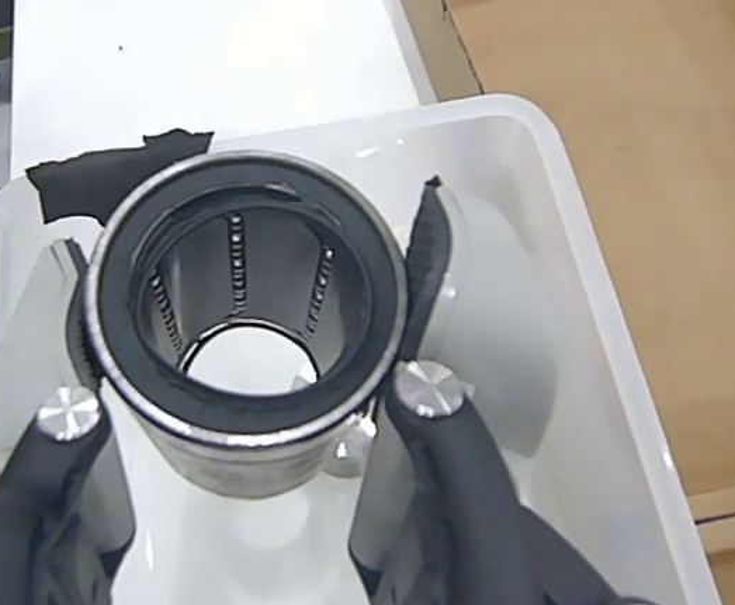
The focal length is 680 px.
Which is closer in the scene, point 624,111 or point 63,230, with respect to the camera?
point 63,230

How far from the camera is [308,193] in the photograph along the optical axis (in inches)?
4.57

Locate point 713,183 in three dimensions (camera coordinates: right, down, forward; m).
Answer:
(0.155, -0.054, 0.320)

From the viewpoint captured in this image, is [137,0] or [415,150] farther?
[137,0]

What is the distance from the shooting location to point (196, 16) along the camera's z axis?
1.235ft

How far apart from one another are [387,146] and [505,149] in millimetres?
42

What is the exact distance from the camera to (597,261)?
0.675 feet

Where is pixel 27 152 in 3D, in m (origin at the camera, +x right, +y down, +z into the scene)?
(-0.191, -0.081, 0.343)

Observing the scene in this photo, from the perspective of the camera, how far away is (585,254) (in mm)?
207

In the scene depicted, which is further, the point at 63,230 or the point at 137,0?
the point at 137,0

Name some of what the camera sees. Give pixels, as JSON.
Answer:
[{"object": "clear tub", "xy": [492, 176]}]

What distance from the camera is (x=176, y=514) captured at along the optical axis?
0.889 ft

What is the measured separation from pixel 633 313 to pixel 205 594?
0.21m

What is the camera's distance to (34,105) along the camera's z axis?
0.36 metres

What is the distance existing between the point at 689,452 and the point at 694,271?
0.08m

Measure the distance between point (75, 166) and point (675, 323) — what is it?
246mm

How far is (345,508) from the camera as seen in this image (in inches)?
10.74

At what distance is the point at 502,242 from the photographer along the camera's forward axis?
0.11 metres
